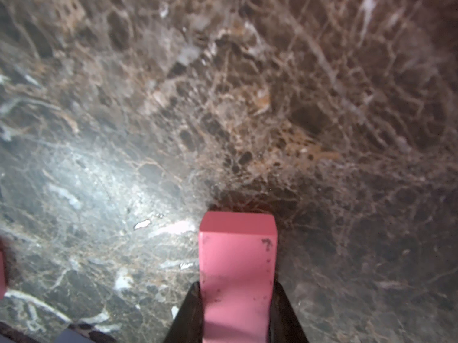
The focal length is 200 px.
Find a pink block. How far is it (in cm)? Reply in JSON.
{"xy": [238, 237], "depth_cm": 7.1}
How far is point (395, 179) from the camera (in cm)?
7.5
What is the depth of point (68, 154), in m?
0.08
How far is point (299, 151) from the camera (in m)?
0.07
